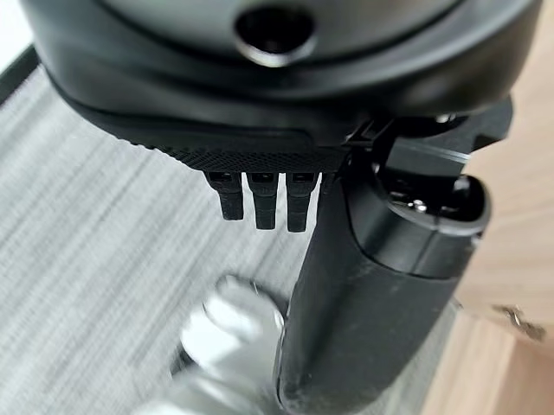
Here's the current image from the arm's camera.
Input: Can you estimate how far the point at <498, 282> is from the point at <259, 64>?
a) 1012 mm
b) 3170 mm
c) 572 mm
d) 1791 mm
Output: c
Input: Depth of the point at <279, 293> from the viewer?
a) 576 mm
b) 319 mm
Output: a
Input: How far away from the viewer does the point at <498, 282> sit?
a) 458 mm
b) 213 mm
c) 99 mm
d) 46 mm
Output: a
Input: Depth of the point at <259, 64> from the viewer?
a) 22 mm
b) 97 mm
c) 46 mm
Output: c
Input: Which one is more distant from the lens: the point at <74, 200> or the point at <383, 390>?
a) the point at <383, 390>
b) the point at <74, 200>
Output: b
